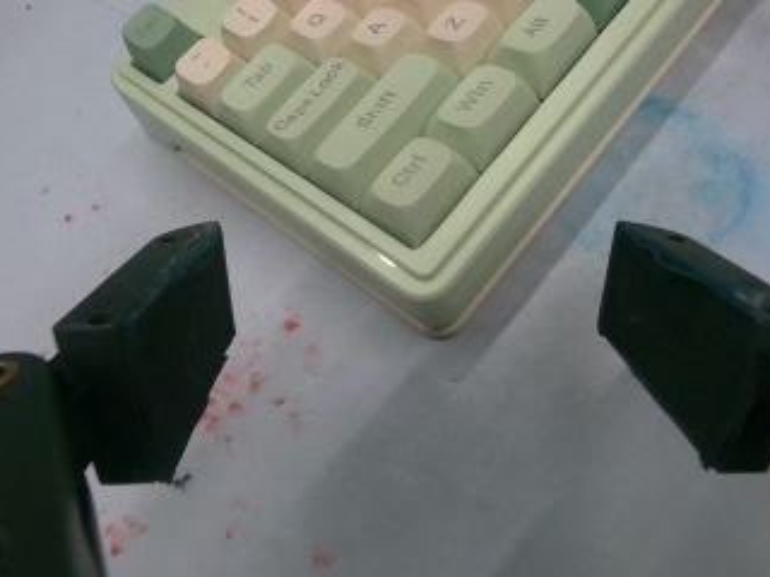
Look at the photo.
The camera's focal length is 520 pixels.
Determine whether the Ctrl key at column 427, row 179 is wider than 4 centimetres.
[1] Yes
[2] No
[2]
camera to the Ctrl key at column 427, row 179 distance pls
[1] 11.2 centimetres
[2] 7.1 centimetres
[1]
